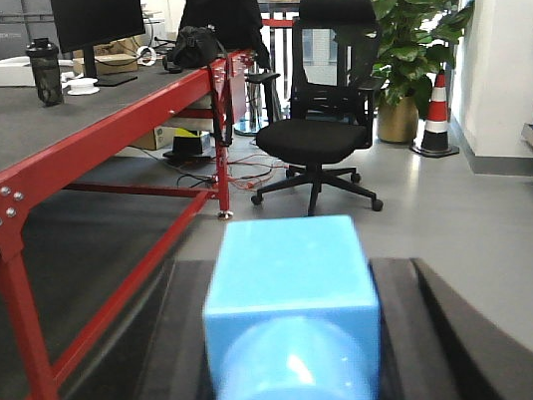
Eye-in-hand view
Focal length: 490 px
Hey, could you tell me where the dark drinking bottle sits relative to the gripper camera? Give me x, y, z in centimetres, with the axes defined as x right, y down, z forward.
(-75.4, -27.1, 152.9)
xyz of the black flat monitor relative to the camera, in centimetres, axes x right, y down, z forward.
(-68.0, -54.6, 171.0)
